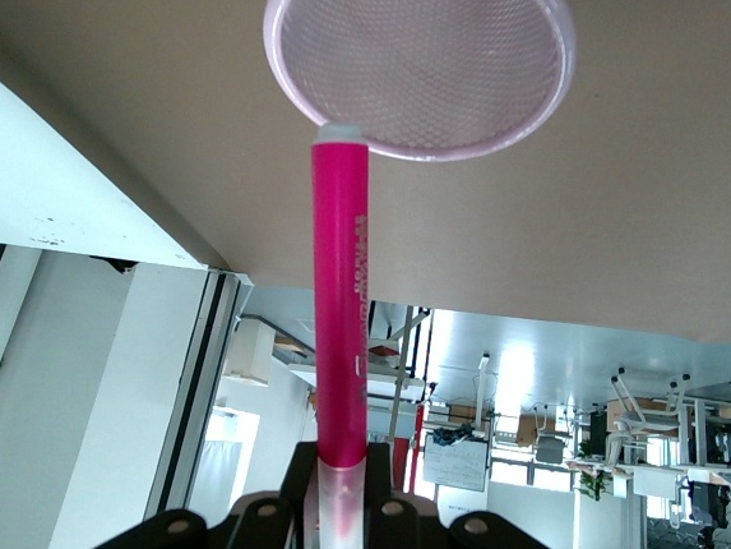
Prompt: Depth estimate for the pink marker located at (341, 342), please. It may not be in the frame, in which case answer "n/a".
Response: 130 mm

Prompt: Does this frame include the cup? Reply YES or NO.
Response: YES

